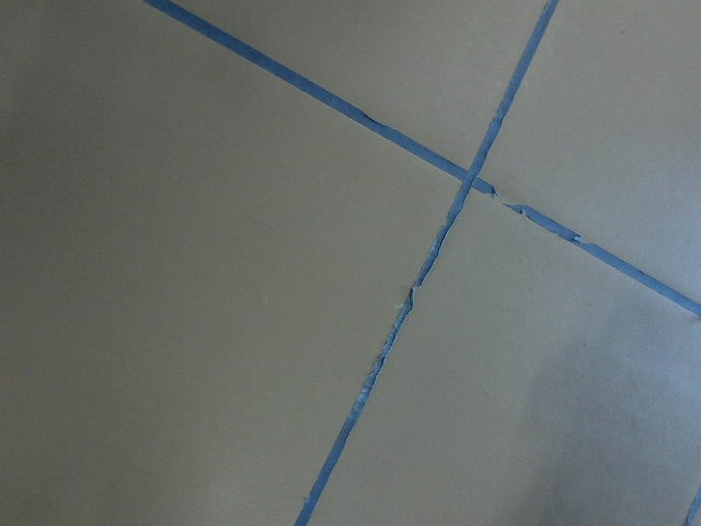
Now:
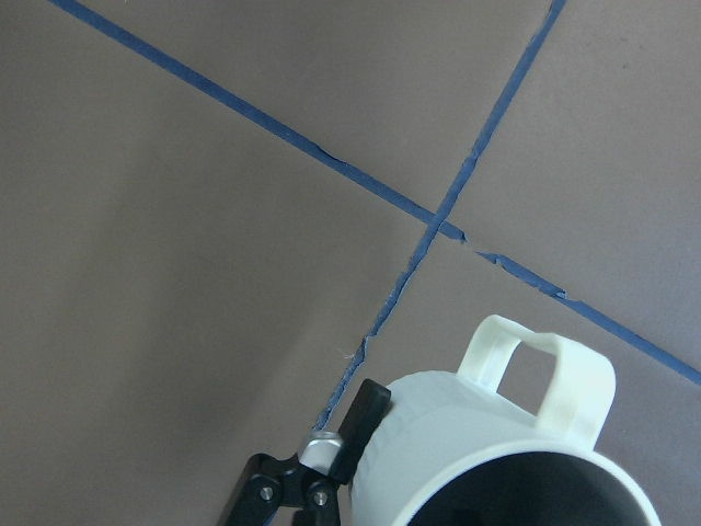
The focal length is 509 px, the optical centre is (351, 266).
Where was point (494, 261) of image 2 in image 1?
[520, 212]
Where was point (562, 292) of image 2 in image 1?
[578, 236]
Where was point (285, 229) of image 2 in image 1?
[336, 192]
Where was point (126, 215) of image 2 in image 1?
[186, 185]
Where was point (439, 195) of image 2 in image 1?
[471, 153]
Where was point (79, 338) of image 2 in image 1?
[148, 306]
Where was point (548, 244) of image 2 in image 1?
[564, 194]
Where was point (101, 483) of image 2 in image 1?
[177, 443]
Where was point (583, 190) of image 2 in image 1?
[592, 144]
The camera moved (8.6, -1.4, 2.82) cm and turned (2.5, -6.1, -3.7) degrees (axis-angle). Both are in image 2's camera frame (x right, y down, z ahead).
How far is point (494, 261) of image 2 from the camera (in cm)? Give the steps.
In image 1: (520, 212)
Lens distortion: small
Corrected for the turn = (520, 212) rotated by (-2.5, 6.1, 3.7) degrees = (585, 246)
Shift in x = 585 - 494 = 91 px
Pixels from centre = 585 - 351 = 234 px
Depth = (focal length * move right - pixels from centre * move ahead) / shift = (509 * 8.6 - 234 * 2.82) / 91 = (4377.4 - 659.88) / 91 = 3717.52 / 91 = 40.9 cm
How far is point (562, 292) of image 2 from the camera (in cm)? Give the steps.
In image 1: (578, 236)
Lens distortion: small
Corrected for the turn = (578, 236) rotated by (-2.5, 6.1, 3.7) degrees = (647, 275)
Shift in x = 647 - 562 = 85 px
Pixels from centre = 647 - 351 = 296 px
Depth = (focal length * move right - pixels from centre * move ahead) / shift = (509 * 8.6 - 296 * 2.82) / 85 = (4377.4 - 834.72) / 85 = 3542.68 / 85 = 41.7 cm
